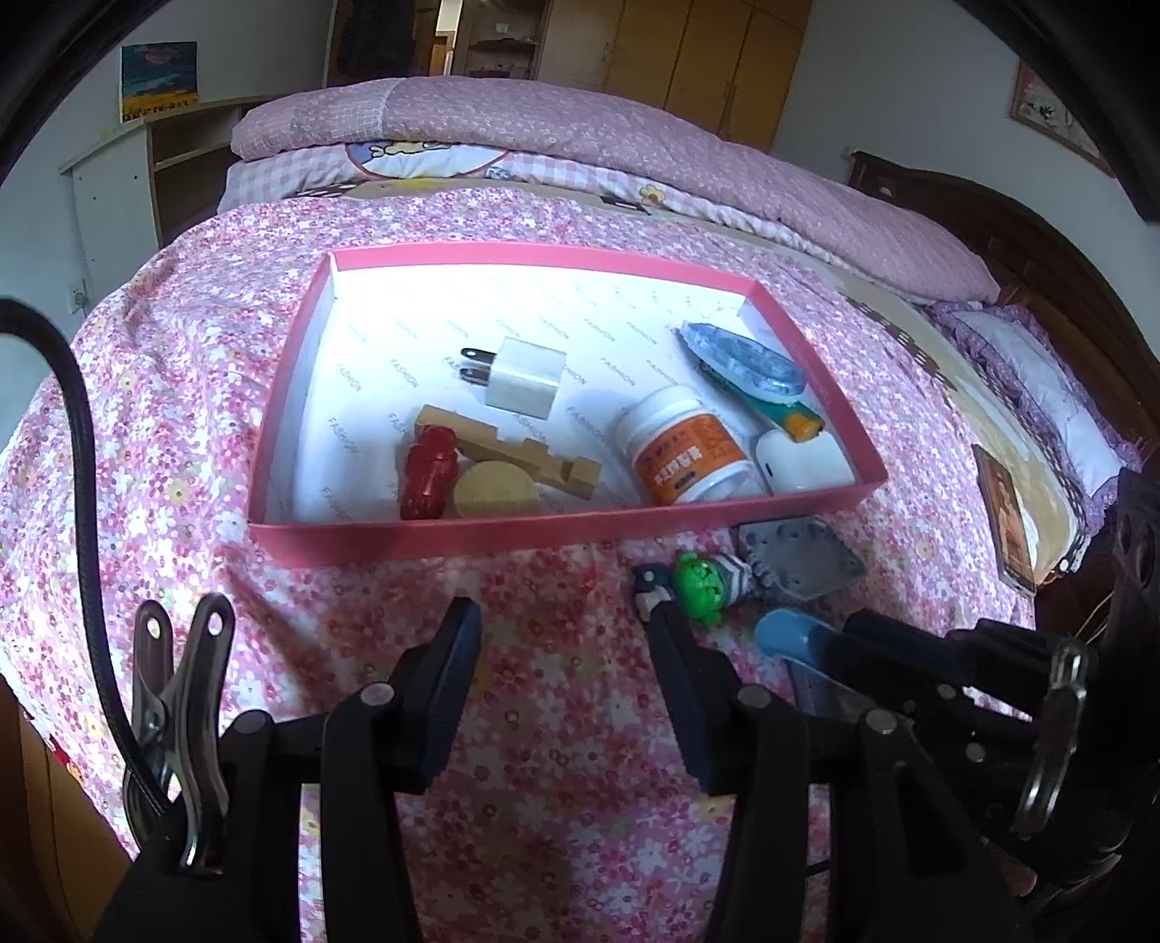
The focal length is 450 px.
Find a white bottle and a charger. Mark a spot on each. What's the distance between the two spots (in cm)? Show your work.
White bottle: pixel (682, 454), depth ≈ 15.5 cm
Charger: pixel (523, 374), depth ≈ 17.5 cm
Gap across the image ≈ 6.8 cm
Depth gap = 17.5 - 15.5 = 2.0 cm
Straight-line distance = √(gap across the image² + depth gap²) = √(6.8² + 2.0²) = 7.1 cm
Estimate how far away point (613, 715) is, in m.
0.136
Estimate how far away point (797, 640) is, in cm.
13.8
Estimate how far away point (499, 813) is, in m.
0.111
